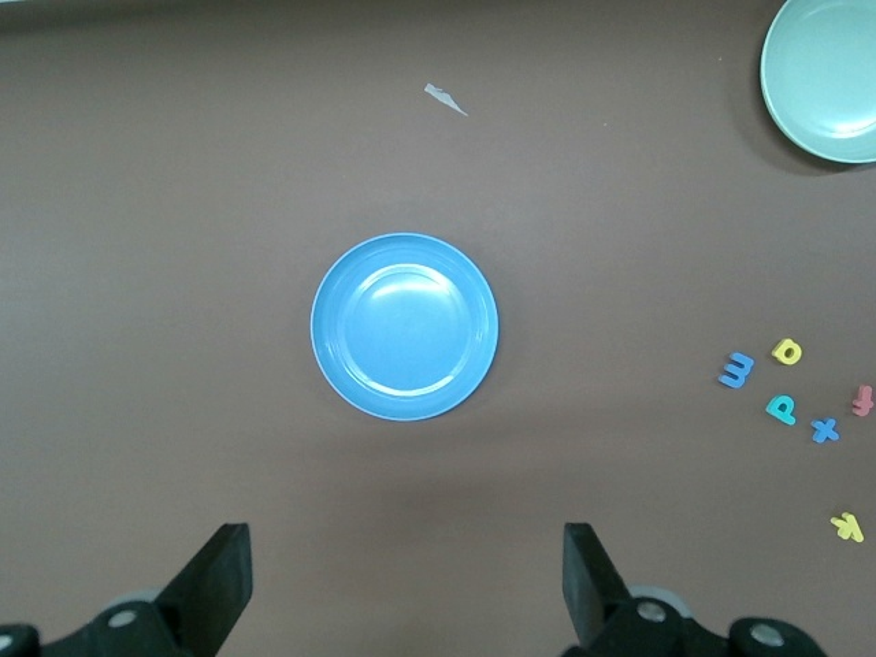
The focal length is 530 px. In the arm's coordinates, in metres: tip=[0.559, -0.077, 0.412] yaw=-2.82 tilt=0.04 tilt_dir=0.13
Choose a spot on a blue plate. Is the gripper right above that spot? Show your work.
Blue plate: at (405, 326)
Going straight down, the gripper lands at: (447, 361)
Offset right in the image ≈ -0.044 m
Offset up in the image ≈ 0.038 m
Image right, in the arm's axes = (cos(yaw), sin(yaw)) = (cos(-2.82), sin(-2.82)) = (-0.949, -0.316)
Image up, in the arm's axes = (-sin(yaw), cos(yaw)) = (0.316, -0.949)
Move = offset right × image right + offset up × image up = -0.044 × (-0.949, -0.316) + 0.038 × (0.316, -0.949) = (0.054, -0.022) m
New position = tip + move = (0.559, -0.077) + (0.054, -0.022) = (0.613, -0.099) m
Length of the move = √(0.054² + (-0.022)²) = 0.058 m
Lined up (within 0.02 m)? 0.058 ≥ 0.02, so no
